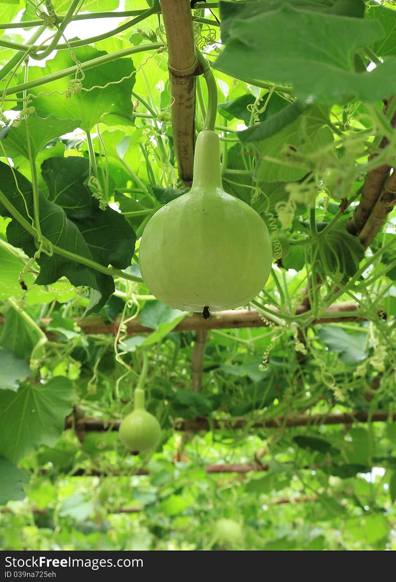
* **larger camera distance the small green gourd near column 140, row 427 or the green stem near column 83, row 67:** the small green gourd
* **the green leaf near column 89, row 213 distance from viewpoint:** 1.39 m
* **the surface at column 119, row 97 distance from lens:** 1.35 m
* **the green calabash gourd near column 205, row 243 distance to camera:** 1.06 m
